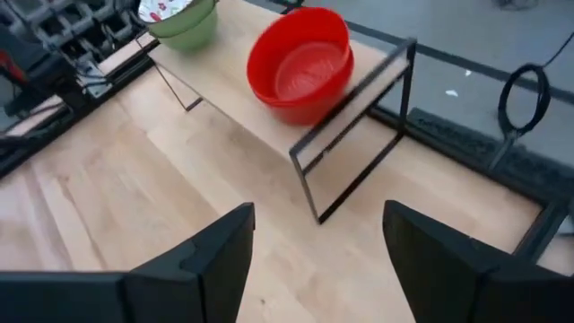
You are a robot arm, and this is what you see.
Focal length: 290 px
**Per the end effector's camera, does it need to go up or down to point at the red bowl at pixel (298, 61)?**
Up

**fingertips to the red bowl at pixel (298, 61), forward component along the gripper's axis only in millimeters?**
281 mm

